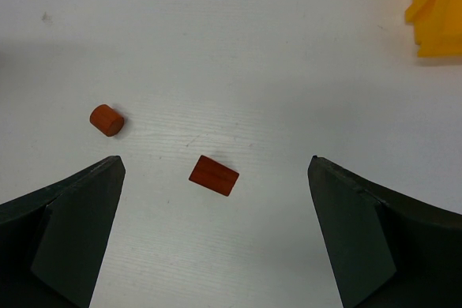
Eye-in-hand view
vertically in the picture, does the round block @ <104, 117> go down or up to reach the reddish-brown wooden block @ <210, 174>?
down
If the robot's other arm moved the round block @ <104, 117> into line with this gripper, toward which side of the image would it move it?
right
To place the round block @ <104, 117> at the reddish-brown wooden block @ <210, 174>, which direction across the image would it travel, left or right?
right
